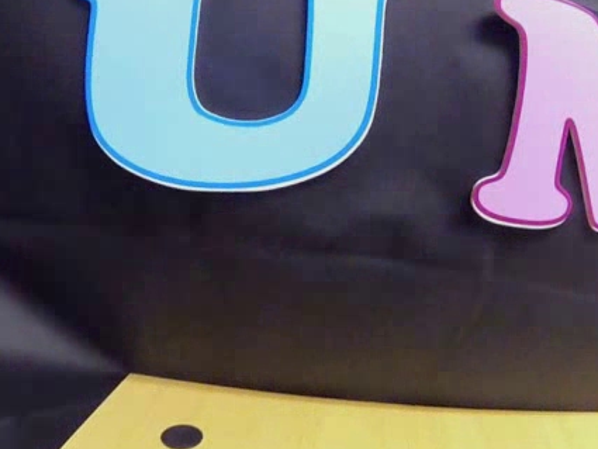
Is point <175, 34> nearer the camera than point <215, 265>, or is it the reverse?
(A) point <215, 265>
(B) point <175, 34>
(B)
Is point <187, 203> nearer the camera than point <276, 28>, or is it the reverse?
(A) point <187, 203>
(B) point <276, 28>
(B)
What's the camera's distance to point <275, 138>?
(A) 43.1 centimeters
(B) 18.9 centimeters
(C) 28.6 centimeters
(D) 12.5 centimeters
(A)
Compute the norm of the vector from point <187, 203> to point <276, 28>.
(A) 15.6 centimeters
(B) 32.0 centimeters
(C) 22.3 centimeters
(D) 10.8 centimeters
(C)
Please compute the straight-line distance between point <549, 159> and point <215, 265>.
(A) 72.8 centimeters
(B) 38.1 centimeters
(B)
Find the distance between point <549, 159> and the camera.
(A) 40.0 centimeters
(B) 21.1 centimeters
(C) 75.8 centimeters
(A)
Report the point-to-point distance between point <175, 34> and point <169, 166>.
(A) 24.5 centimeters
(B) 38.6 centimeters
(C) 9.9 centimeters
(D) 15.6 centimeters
(D)
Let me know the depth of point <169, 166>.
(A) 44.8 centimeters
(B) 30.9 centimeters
(A)
